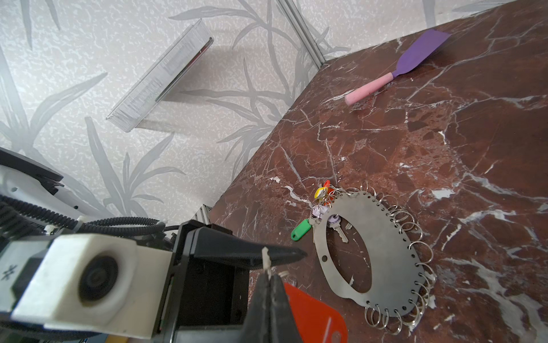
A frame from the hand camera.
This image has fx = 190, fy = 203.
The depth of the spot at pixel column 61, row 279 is 78 millimeters.
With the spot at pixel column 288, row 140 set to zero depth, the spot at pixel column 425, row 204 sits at -347 millimeters.
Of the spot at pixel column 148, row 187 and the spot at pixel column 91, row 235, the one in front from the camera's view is the spot at pixel column 91, row 235.
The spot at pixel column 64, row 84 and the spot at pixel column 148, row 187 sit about 345 millimeters from each other.
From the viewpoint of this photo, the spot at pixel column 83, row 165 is 596 millimeters away.
